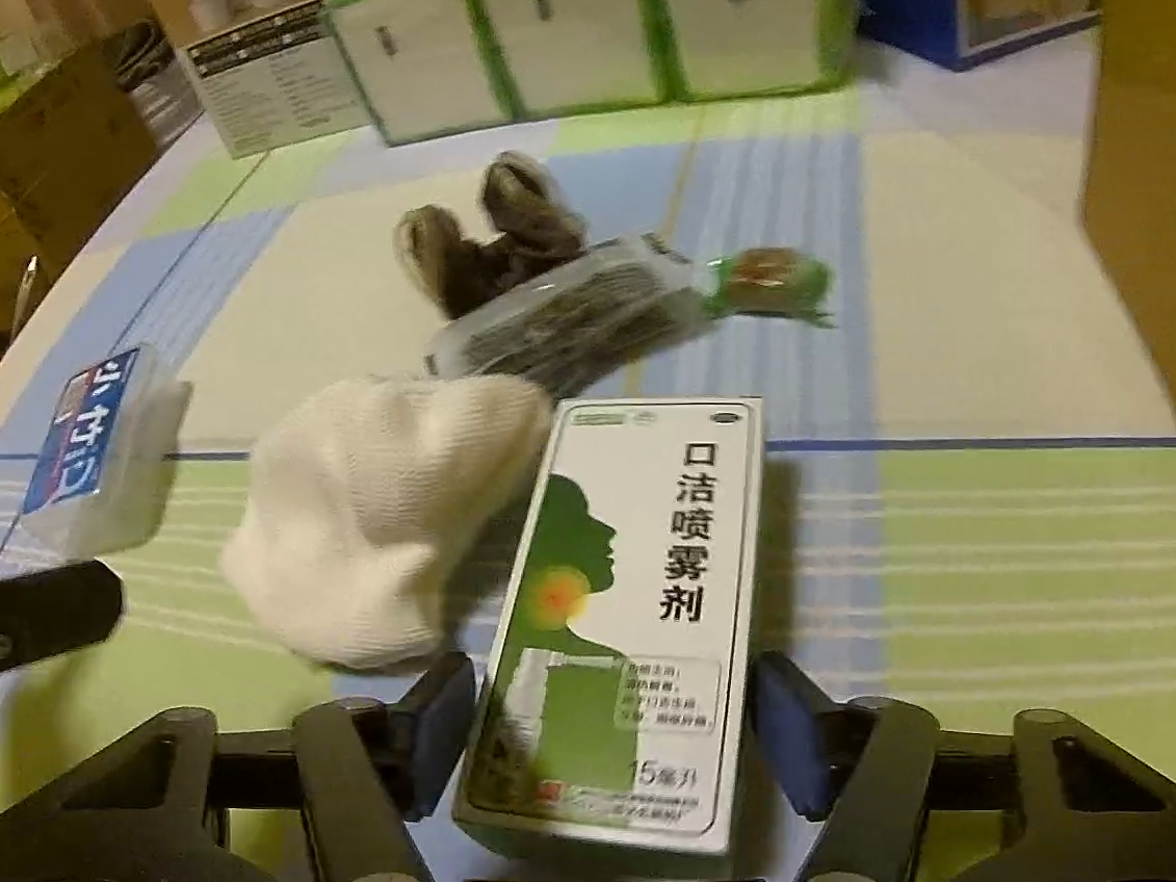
Q1. how far between the white cloth at (381, 482) and the green-and-white box at (617, 665)
Give it in metres. Leave out the unit.
A1. 0.084

Q2. ok so the small green-wrapped snack and the green-and-white box at (617, 665), which one is further away from the camera in this shot
A2. small green-wrapped snack

Q3. In the real world, how wide is the green-and-white box at (617, 665)? Give it in metres. Leave out the unit.
A3. 0.046

Q4. distance camera the white cloth
Give it in metres. Leave out the unit.
A4. 0.187

